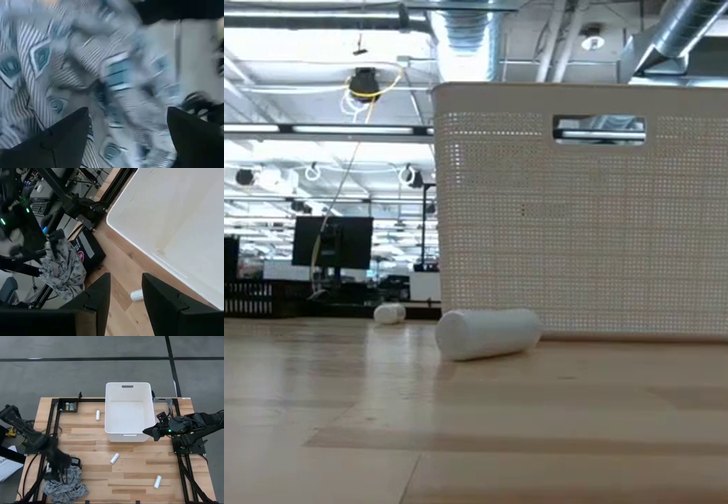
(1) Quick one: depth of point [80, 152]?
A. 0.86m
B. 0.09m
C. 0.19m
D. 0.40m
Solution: B. 0.09m
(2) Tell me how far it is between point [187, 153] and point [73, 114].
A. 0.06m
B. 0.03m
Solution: A. 0.06m
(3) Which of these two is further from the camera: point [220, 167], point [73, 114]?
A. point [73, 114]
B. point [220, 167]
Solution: A. point [73, 114]
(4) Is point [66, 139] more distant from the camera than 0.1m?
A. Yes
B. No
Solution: B. No
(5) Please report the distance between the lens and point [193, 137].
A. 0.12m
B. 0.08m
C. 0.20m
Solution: B. 0.08m
